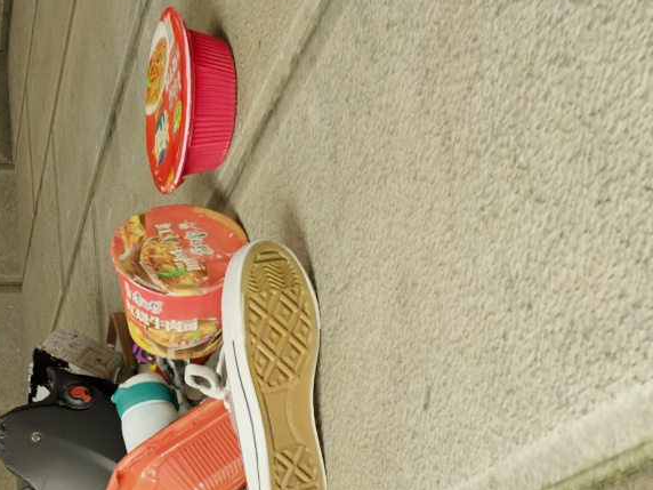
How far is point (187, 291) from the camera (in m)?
1.014
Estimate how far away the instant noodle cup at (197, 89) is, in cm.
111.4
